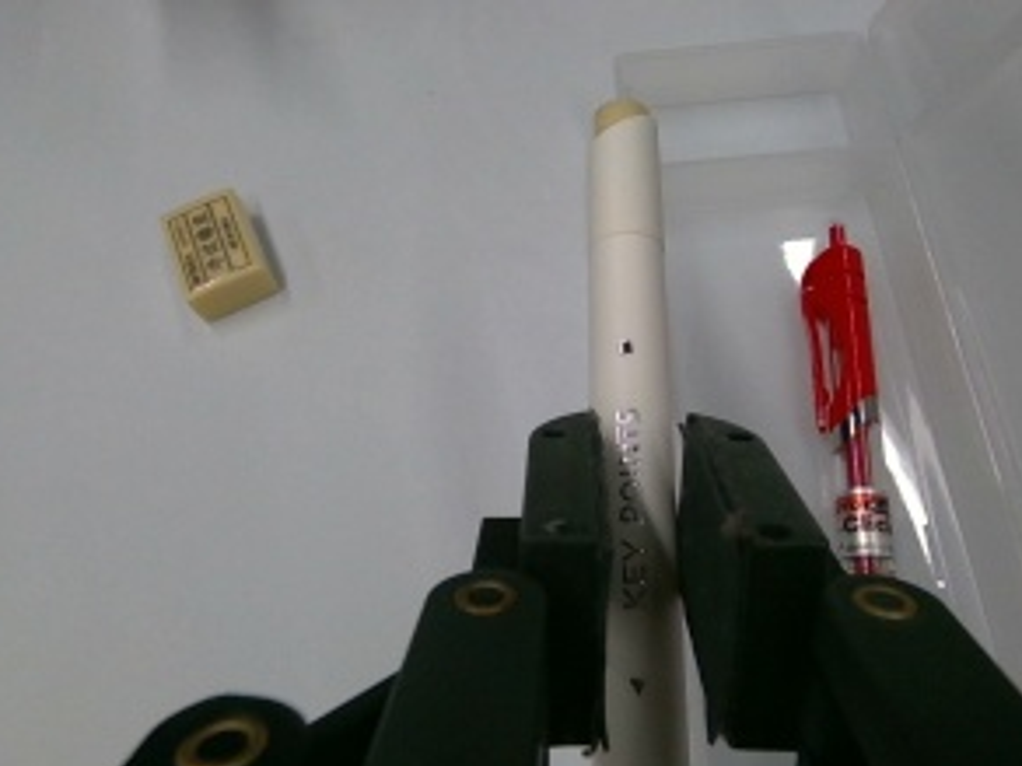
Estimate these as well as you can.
Determine whether the small cream eraser is narrower than 4 cm. (Y/N)
Answer: Y
What's the camera's distance to the small cream eraser? Answer in a sentence.
Answer: I'd say 20.8 cm.
What's the camera's distance to the red pen? Answer in a sentence.
Answer: It's 19.2 cm away.
